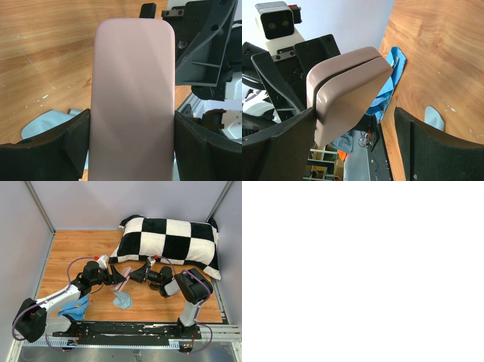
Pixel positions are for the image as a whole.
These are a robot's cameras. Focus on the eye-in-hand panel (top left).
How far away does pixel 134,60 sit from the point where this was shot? About 0.129 meters from the camera.
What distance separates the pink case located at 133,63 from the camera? 0.129 meters from the camera.
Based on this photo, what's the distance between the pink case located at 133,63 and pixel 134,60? I get 0.003 meters.
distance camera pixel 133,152 0.124 meters, roughly.
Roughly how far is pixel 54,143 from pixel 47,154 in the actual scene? Just about 0.007 meters.
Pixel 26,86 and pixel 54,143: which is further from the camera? Pixel 26,86 is further.
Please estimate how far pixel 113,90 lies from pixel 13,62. About 0.156 meters.
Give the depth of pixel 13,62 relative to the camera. Somewhere near 0.212 meters.
